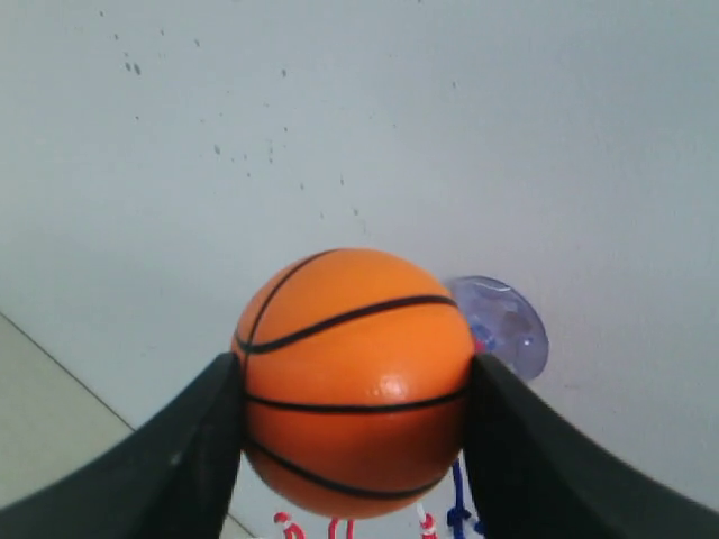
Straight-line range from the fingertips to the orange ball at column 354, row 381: 2.2cm.
